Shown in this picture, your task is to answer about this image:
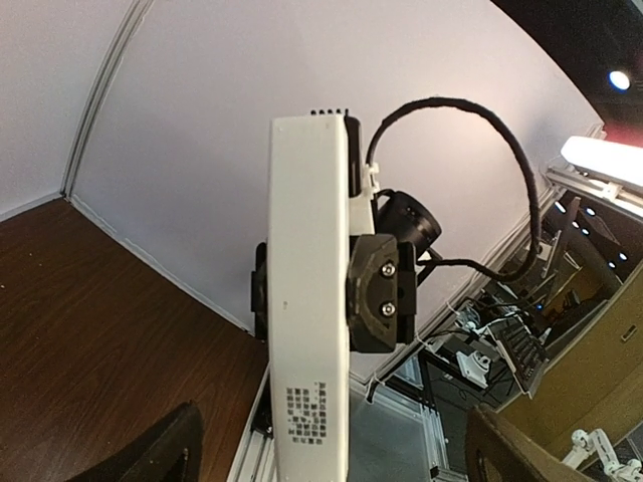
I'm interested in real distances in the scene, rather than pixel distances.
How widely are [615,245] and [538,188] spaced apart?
13.879ft

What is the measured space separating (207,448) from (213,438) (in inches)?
1.00

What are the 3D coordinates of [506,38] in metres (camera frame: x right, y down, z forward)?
(0.368, -0.444, 0.545)

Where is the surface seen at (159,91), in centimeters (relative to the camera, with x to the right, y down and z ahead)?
(-39.6, -36.9, 65.6)

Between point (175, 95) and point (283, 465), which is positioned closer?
point (283, 465)

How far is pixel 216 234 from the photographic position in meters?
0.77

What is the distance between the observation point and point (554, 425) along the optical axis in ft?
6.57

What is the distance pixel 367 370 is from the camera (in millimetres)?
883

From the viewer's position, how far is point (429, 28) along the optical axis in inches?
22.17

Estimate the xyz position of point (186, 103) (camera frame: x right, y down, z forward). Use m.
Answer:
(-0.324, -0.331, 0.665)

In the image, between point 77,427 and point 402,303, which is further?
point 77,427

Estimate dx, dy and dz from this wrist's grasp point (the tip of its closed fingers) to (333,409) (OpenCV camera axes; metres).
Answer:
(0.000, 0.005, 0.022)

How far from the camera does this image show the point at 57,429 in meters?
0.34

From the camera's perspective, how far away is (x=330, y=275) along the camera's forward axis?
11.7cm

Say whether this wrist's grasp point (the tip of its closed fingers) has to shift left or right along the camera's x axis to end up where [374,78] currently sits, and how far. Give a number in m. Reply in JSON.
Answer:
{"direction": "right", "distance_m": 0.086}

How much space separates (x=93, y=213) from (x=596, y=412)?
3.02 m

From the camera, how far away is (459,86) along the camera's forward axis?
23.66 inches

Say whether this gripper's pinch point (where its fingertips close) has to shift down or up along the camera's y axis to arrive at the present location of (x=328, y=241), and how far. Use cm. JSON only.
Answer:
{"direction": "up", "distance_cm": 5.6}

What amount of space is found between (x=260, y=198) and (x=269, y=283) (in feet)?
2.09

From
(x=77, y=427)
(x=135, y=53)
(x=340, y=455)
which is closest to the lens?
(x=340, y=455)

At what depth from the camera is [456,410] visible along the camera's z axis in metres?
2.49

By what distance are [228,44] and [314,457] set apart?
752 millimetres

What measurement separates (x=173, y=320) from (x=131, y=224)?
0.30m

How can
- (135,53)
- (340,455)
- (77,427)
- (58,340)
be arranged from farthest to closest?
(135,53), (58,340), (77,427), (340,455)

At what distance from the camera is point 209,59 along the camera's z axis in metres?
0.63

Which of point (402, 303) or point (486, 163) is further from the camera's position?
point (486, 163)

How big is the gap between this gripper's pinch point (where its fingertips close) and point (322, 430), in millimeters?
27
